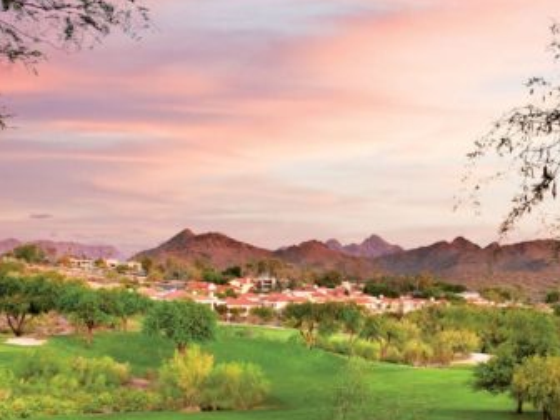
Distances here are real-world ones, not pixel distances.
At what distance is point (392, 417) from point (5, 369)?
39657 mm

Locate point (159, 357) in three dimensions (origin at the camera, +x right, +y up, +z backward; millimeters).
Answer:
(-10365, -12646, -77653)

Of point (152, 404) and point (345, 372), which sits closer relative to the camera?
point (345, 372)

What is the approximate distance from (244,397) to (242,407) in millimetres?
672

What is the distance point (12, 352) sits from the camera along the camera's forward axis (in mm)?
68891

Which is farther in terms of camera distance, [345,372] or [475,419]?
[475,419]

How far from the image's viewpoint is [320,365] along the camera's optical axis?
77406 millimetres

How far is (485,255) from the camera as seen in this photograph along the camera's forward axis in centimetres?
1216

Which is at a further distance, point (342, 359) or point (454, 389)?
point (342, 359)

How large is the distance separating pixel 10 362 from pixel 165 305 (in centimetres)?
1576

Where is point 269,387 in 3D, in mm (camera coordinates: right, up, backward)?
(-789, -12834, -65597)

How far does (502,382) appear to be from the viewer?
54.5m

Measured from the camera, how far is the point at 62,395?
5823 centimetres

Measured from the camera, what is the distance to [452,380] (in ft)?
231

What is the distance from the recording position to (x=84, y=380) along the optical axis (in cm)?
6295

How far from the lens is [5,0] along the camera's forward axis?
994cm

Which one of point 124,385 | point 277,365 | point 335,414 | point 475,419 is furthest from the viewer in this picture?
point 277,365

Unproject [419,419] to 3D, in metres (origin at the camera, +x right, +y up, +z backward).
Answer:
(4.50, -6.77, -29.44)

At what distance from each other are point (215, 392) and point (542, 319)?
3293 cm

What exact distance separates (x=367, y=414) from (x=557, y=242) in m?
18.4

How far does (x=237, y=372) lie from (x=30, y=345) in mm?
22725

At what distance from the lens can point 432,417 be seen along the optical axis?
54609 millimetres

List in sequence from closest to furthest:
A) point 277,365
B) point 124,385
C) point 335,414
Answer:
point 335,414, point 124,385, point 277,365
